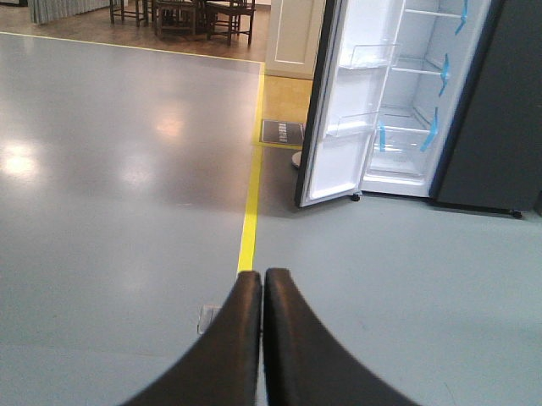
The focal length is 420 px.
depth reading for the spot at (80, 179) (centimeters) ... 201
the spot at (314, 188) depth (from camera) (centimeters) ... 185
far object the spot at (197, 310) vs the spot at (146, 156) ... spot at (146, 156)
3D dist the spot at (197, 310) to the spot at (428, 200) (centimeters) ... 137
spatial distance the spot at (117, 341) to the spot at (314, 188) (centimeters) ... 101
dist the spot at (146, 156) to the spot at (80, 179) (centimeters) ... 40
